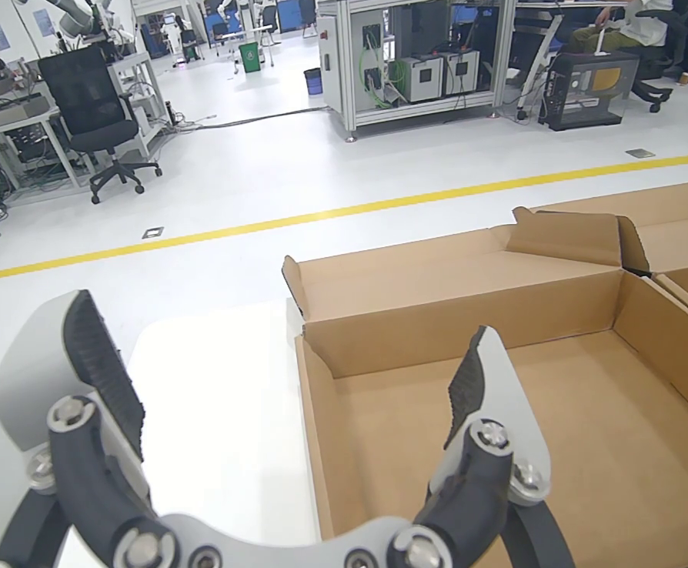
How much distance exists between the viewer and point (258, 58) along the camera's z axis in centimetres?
550.4

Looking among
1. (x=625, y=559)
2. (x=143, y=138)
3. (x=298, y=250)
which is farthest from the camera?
(x=143, y=138)

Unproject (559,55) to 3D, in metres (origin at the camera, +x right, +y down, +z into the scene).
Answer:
(1.422, -1.507, 2.665)

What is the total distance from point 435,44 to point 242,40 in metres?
4.189

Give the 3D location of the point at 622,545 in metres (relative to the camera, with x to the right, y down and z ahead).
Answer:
(0.186, 0.172, 0.246)

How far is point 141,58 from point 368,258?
13.318 ft

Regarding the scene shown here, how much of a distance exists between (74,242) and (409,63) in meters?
2.705

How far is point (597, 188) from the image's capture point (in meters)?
2.118

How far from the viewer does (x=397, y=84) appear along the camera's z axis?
307.2cm

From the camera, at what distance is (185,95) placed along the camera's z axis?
459.7 centimetres

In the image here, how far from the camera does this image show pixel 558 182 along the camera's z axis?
2196 mm

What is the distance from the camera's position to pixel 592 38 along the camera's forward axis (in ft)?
8.821

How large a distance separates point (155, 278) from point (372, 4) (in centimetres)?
226.3

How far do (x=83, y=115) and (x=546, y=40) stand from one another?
3341 millimetres

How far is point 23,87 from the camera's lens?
2.835 metres

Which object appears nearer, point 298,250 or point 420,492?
point 420,492

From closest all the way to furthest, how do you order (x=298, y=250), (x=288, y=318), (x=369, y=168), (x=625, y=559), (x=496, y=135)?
(x=625, y=559) < (x=288, y=318) < (x=298, y=250) < (x=369, y=168) < (x=496, y=135)

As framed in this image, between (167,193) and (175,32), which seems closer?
(167,193)

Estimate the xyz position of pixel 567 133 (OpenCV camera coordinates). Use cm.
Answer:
(147.4, -99.6, 269.5)

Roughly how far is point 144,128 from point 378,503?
374.6 cm

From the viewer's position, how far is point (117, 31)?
123.03 inches

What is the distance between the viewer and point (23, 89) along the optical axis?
2825 mm

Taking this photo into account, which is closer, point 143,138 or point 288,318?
point 288,318
